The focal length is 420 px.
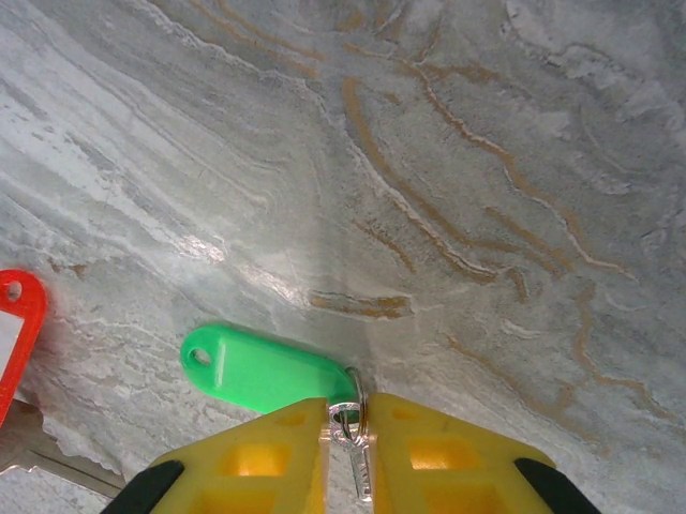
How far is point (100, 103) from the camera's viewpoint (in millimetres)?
97

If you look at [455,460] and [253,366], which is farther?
[253,366]

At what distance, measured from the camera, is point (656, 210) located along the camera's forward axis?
8.2cm

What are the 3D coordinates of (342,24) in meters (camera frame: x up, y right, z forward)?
(0.046, 0.000, 0.082)

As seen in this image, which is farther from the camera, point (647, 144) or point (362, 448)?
point (362, 448)

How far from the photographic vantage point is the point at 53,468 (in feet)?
0.434

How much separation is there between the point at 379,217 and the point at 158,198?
5.4 centimetres

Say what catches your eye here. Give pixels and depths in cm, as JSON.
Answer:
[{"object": "green key", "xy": [257, 369], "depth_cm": 11.0}, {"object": "marbled worktop", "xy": [482, 161], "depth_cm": 8.5}, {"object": "red key", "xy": [14, 321], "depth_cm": 11.4}]

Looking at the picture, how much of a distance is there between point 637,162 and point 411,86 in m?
0.046

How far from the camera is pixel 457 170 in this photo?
87 millimetres

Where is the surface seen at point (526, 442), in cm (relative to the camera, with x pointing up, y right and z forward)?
(-4.6, 4.5, 10.3)

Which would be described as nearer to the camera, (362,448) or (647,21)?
(647,21)

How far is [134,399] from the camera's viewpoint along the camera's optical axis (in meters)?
0.124

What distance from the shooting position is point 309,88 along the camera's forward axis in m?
0.087

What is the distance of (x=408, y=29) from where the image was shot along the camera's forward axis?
0.080 m

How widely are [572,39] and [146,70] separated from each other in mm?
88

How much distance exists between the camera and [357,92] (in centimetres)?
8.6

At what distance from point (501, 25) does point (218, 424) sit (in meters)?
0.121
